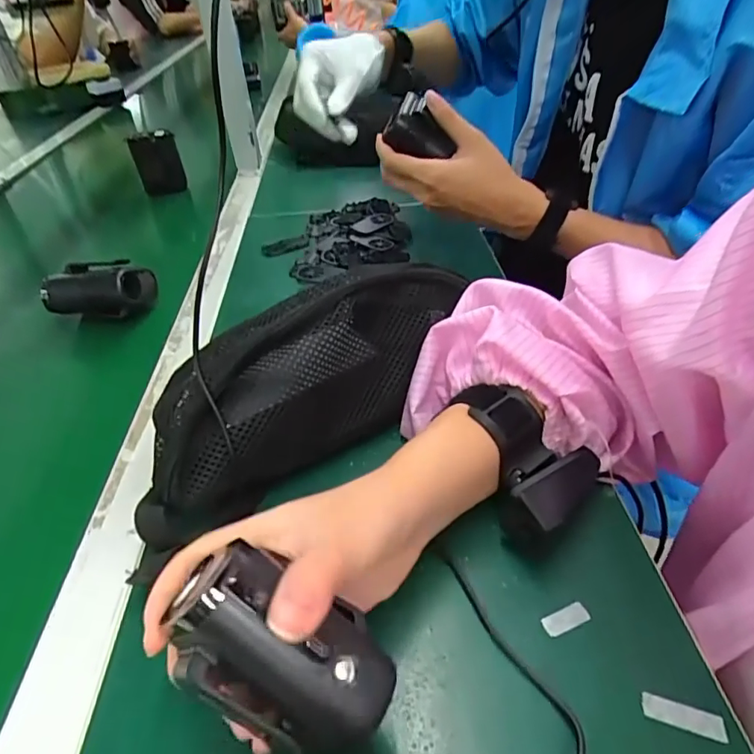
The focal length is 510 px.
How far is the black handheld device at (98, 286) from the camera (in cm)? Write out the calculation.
Edge pixels: (40, 289), (157, 289)
Physical span ≈ 11.5 cm
Span in the image = 157 − 40 = 117 px
Depth = focal length × physical span / span in the image = 510 × 11.5 / 117 = 50.1 cm
